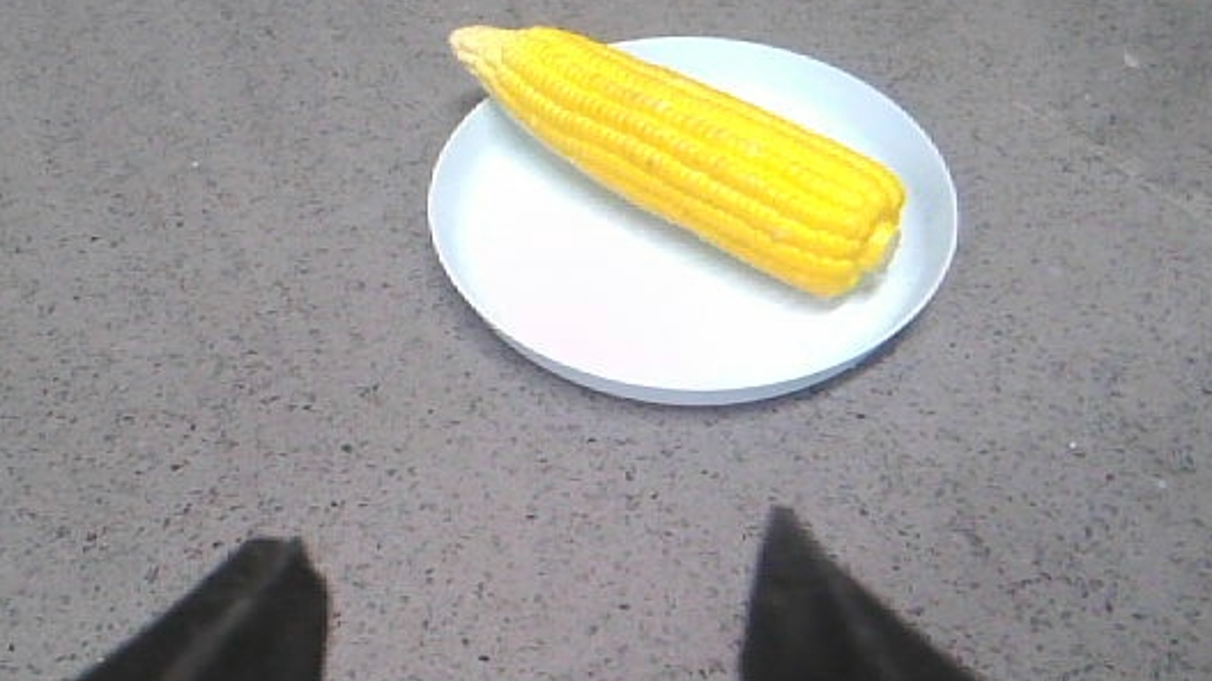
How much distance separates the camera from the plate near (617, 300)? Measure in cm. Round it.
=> roughly 38 centimeters
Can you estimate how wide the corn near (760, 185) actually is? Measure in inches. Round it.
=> roughly 2 inches
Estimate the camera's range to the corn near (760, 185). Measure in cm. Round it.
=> roughly 36 centimeters
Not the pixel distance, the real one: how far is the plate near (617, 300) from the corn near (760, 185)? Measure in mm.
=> roughly 61 millimeters
